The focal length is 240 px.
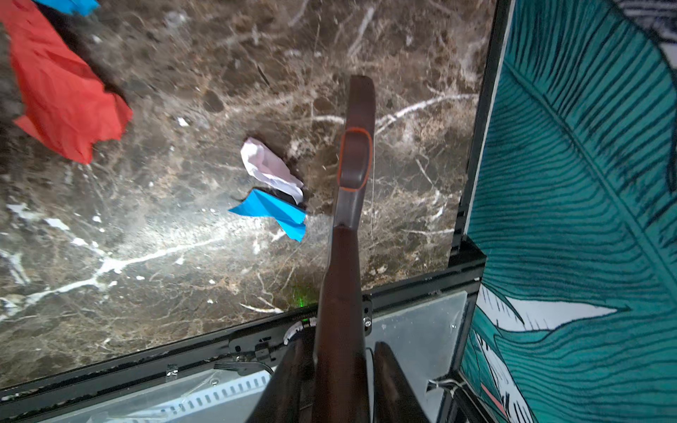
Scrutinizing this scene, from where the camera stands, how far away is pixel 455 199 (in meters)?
0.329

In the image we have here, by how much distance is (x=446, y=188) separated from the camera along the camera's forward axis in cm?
31.7

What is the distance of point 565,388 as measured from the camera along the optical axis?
31.1 cm

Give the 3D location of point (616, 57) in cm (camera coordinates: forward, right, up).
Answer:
(22.0, 25.9, 14.1)

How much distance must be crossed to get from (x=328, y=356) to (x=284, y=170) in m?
0.192

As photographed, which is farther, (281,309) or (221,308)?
(281,309)

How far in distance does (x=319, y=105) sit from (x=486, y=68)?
20.6 cm

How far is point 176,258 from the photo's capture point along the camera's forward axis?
249 millimetres

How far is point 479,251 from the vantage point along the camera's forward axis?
1.343 ft

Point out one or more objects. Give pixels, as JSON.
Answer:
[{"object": "brown handle", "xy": [353, 165]}]

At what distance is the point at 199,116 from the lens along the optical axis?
20.7cm

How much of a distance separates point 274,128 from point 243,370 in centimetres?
29.9

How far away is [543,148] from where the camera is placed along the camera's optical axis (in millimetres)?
289

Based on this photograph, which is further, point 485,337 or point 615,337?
point 485,337

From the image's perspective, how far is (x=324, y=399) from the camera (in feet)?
0.252

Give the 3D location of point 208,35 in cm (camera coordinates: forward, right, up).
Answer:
(18.8, -10.1, 13.7)

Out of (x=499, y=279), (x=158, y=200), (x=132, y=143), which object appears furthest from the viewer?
(x=499, y=279)

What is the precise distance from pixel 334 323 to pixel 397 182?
0.226 meters
